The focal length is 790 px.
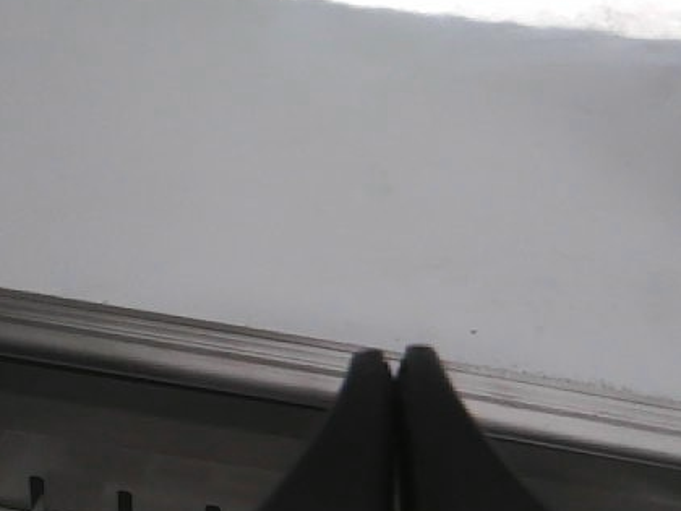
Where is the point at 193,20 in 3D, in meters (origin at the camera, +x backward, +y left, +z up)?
(-0.298, 0.055, 0.088)

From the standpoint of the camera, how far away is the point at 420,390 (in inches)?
3.89

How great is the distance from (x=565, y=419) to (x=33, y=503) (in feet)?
0.832

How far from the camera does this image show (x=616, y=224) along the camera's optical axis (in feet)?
0.918

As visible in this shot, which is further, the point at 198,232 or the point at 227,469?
the point at 227,469

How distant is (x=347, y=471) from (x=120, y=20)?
0.838 feet

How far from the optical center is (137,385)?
11.41 inches

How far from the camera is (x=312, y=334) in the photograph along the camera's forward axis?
275 mm

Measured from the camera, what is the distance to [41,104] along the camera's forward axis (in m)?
0.293

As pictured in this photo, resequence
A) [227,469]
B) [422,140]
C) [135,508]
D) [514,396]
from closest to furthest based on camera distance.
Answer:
1. [514,396]
2. [422,140]
3. [227,469]
4. [135,508]

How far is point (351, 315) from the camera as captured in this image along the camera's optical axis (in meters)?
0.276

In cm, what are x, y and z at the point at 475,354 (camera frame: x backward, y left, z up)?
(-27.2, -4.6, -3.4)

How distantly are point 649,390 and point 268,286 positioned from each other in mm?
135

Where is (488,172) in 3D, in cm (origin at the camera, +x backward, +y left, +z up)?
(-28.4, -5.4, 3.0)

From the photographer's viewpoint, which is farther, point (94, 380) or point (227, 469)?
point (227, 469)

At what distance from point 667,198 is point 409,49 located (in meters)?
0.110

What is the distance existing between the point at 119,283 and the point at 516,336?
0.452 ft

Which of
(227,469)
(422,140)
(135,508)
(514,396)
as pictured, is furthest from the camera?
(135,508)

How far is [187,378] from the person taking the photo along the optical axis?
273 millimetres

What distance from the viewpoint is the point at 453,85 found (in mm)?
291

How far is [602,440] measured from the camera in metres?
0.260

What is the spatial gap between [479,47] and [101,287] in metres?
0.161
